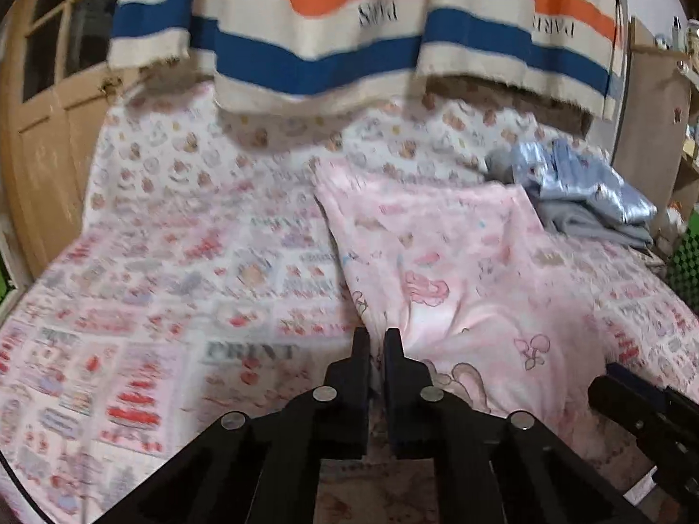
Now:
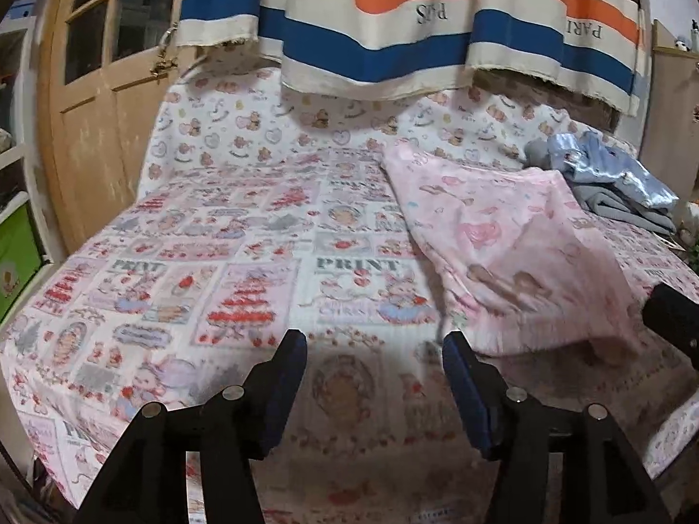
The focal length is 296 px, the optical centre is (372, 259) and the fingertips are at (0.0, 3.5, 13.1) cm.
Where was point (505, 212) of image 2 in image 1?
[452, 251]
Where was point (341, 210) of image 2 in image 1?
[250, 265]
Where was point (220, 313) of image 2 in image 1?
[116, 408]
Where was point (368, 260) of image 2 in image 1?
[263, 344]
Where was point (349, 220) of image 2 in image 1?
[255, 280]
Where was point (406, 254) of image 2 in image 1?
[310, 331]
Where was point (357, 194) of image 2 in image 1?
[277, 237]
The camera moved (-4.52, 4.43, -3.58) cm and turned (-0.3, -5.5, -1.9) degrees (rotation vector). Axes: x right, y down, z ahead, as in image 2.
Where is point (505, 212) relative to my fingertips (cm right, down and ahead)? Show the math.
In image 1: (452, 251)
Lens distortion: too large to triangulate
Depth by eye ~ 25.6 cm
Right of the camera ~ 12.6 cm
Down from the camera ~ -4.5 cm
From the fingertips = (right, down, depth) - fingertips = (12.6, -4.5, 25.6) - (0.0, 3.5, 13.1) = (12.6, -8.0, 12.5) cm
Between the fingers? no
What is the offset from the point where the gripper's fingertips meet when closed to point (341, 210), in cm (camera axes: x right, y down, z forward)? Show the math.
In image 1: (250, 265)
Lens distortion: too large to triangulate
Depth by eye ~ 25.9 cm
Right of the camera = (x - centre x) * depth / focal length = (341 - 372) * 25.9 / 296 = -2.7 cm
Down from the camera = (y - centre y) * depth / focal length = (210 - 259) * 25.9 / 296 = -4.3 cm
From the fingertips = (right, down, depth) - fingertips = (-2.7, -4.3, 25.9) - (0.0, 3.5, 13.1) = (-2.7, -7.8, 12.8) cm
Between the fingers? no
